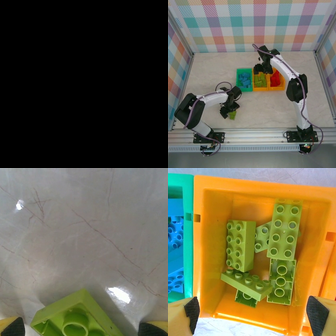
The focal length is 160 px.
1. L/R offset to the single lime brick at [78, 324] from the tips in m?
left by 0.004
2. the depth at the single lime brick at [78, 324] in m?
0.080
